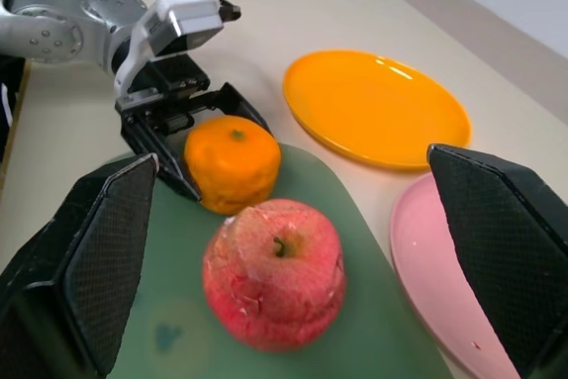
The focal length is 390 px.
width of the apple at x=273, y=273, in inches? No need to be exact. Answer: Maybe 3 in.
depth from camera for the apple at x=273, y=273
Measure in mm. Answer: Close to 194 mm.
